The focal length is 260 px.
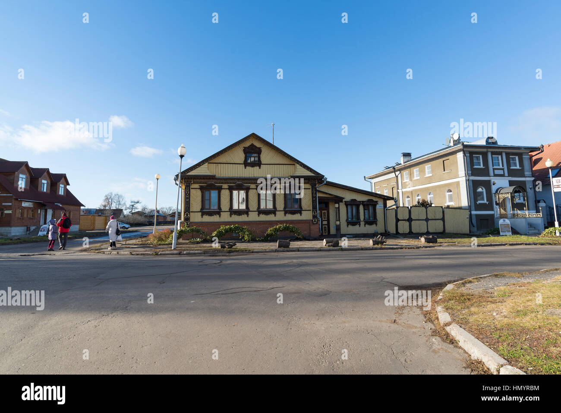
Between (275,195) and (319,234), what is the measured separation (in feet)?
17.7

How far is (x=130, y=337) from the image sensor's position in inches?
144

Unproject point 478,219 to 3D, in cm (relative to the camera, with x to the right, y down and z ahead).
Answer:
(2003, 126, 2608)

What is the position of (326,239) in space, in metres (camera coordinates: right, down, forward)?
(2.90, 2.10, 16.31)

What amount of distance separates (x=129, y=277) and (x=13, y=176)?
35.0 meters

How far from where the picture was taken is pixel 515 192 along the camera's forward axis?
2666 centimetres

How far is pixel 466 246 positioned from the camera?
16.8 m

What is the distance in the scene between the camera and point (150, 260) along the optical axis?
11.2 m

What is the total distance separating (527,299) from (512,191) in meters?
27.5

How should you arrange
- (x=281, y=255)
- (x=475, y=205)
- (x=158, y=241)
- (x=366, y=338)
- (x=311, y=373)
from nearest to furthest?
(x=311, y=373) < (x=366, y=338) < (x=281, y=255) < (x=158, y=241) < (x=475, y=205)

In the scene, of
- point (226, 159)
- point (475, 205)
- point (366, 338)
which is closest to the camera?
point (366, 338)

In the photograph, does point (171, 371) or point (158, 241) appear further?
point (158, 241)

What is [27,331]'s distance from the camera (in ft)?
12.8

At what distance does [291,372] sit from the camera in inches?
111

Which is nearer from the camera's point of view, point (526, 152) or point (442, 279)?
point (442, 279)

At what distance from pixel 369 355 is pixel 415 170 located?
111ft

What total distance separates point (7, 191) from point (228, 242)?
29.7 metres

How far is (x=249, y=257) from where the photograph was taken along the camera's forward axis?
12.5 metres

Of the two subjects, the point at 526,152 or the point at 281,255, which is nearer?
the point at 281,255

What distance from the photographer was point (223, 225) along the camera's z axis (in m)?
20.1

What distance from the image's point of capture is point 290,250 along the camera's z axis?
14.8 metres

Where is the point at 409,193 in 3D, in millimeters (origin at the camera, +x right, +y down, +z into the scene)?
(16601, -1663, 33156)

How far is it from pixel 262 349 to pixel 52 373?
2321 mm
